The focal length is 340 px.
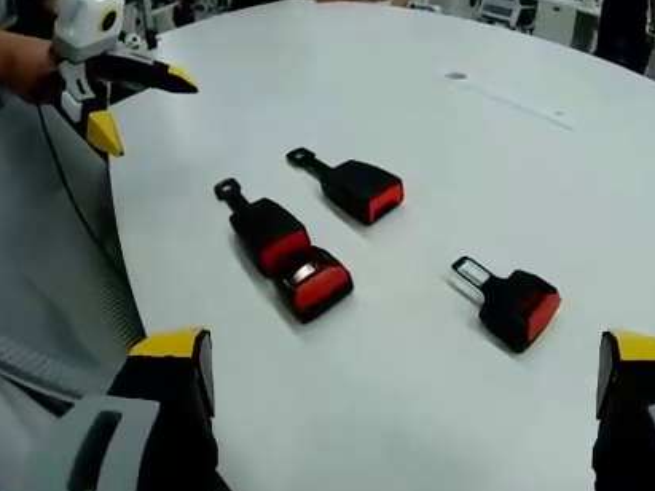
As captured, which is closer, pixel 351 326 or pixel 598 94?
pixel 351 326

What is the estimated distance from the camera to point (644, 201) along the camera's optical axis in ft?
0.980

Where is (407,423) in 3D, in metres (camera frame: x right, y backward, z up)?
(0.046, -0.196, -0.119)

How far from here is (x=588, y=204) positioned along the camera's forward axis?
31.0 centimetres

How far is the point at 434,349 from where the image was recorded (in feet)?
0.757

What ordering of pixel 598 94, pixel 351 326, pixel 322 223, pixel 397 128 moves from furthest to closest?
pixel 598 94
pixel 397 128
pixel 322 223
pixel 351 326

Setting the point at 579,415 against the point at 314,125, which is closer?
the point at 579,415

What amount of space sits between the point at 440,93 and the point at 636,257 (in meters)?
0.445

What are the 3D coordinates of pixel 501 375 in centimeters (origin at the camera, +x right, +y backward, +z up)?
(11.8, -20.6, -9.8)

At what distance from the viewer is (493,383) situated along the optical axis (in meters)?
0.204

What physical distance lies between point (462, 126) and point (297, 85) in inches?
12.84

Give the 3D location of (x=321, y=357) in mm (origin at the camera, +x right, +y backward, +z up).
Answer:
(-7, -239, -82)

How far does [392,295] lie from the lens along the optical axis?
0.269m

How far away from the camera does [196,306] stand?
0.914 ft

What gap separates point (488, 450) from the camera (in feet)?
0.562

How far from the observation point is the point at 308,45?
0.797m

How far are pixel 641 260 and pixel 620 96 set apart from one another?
0.657 metres

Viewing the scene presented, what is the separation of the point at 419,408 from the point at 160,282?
250 mm

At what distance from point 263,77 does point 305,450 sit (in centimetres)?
67.1

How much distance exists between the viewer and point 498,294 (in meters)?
0.226

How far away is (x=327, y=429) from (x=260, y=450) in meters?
0.048

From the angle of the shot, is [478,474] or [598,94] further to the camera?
[598,94]

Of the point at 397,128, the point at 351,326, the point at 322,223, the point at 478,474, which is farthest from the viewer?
the point at 397,128
